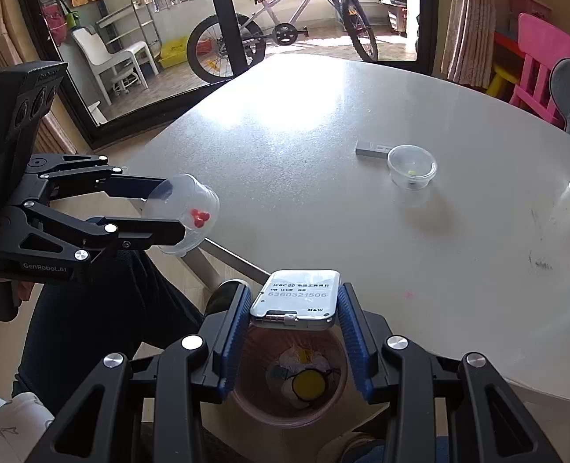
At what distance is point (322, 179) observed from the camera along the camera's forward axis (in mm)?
317

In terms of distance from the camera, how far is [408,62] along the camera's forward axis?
122.6 centimetres

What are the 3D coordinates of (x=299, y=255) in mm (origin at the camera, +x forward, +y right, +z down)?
(262, 14, 23)

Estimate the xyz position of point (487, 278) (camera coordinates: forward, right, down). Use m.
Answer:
(0.207, 0.197, 0.047)

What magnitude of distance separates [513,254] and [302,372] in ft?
1.627

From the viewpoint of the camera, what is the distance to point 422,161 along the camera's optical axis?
0.286 metres

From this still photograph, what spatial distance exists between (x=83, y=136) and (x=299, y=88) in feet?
5.480

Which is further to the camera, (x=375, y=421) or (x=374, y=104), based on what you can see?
(x=375, y=421)

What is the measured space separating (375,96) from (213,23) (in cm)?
137.8

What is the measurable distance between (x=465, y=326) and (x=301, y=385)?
453 mm

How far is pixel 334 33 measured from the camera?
6.721 feet

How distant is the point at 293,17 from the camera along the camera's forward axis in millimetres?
1243

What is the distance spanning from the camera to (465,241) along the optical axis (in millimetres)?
236

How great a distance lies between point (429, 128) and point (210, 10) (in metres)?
2.822

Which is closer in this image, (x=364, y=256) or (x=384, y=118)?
(x=364, y=256)

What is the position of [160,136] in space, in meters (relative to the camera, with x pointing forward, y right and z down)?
(0.454, -0.237, -0.178)

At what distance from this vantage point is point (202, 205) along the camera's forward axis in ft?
0.624

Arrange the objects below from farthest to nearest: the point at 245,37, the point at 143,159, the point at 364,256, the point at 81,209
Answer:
the point at 245,37 → the point at 81,209 → the point at 143,159 → the point at 364,256

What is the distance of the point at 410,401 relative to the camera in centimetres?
5.3

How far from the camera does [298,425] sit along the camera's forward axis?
0.355 meters

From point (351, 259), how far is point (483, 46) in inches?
55.01

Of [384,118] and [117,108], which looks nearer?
[384,118]

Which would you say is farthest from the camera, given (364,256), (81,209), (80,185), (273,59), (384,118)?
(81,209)
